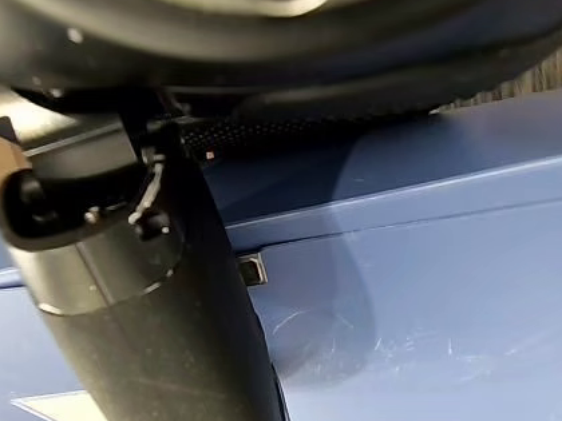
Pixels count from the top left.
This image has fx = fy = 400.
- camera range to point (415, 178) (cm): 7.8
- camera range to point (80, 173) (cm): 5.8
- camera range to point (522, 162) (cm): 7.5
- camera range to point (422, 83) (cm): 6.6
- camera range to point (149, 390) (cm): 6.1
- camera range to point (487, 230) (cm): 8.1
